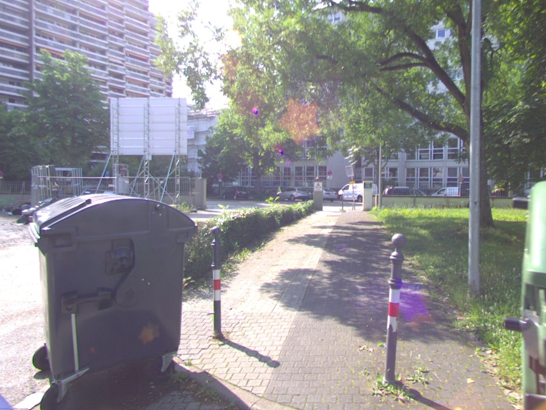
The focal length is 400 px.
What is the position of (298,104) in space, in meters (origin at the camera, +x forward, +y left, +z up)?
(8.31, -0.53, 2.02)

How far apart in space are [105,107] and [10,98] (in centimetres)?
4796

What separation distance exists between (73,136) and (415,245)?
27.0 meters

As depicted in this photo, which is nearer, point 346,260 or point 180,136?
point 346,260

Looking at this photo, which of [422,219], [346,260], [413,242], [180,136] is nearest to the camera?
[346,260]

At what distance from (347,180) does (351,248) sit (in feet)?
148

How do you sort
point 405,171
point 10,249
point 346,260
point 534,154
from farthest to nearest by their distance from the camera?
point 405,171, point 534,154, point 10,249, point 346,260

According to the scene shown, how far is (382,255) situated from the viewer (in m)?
8.62

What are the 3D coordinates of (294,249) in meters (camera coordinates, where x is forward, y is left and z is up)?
(9.47, -0.52, -1.01)

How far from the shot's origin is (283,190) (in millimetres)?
60273

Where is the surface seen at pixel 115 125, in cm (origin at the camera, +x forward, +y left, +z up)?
(3044, 1145, 568)

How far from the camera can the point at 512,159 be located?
9.71m

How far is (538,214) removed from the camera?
22044 mm

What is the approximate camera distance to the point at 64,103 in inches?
1144

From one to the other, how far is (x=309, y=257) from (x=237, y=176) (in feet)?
131

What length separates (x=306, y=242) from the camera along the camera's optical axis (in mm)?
11089

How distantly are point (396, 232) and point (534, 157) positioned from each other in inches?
234

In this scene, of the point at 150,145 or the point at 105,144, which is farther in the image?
the point at 105,144

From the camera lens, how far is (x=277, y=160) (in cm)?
4502

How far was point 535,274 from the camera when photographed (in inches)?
239

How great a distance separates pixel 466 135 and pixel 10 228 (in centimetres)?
1833

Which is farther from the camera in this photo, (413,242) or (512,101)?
(413,242)

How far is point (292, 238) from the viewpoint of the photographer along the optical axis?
11.7 meters
